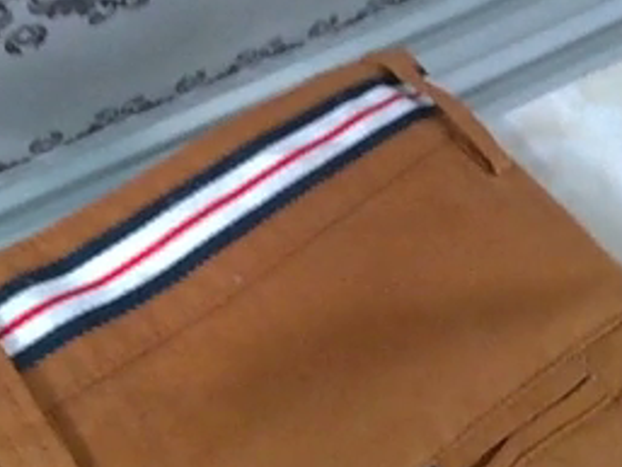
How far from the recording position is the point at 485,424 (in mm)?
288

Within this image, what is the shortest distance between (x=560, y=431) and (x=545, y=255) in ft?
0.179

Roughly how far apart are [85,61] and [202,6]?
0.139 feet

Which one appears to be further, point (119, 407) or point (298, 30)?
point (298, 30)

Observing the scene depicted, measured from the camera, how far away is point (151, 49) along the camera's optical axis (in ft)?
1.051

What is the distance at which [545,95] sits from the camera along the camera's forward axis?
346mm

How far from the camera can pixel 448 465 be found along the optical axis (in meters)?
0.281

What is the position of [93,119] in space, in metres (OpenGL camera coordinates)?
(-0.081, 0.042, -0.348)

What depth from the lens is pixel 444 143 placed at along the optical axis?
1.030 ft

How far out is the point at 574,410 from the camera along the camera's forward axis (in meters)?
0.296

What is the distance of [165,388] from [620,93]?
19.7 cm

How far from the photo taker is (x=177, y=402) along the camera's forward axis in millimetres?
275

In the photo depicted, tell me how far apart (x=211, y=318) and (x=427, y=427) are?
71 mm

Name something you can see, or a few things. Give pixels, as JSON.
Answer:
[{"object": "striped waistband", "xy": [158, 238]}]

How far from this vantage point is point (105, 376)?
0.272 meters

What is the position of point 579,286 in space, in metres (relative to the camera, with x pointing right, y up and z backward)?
(0.084, -0.016, -0.306)
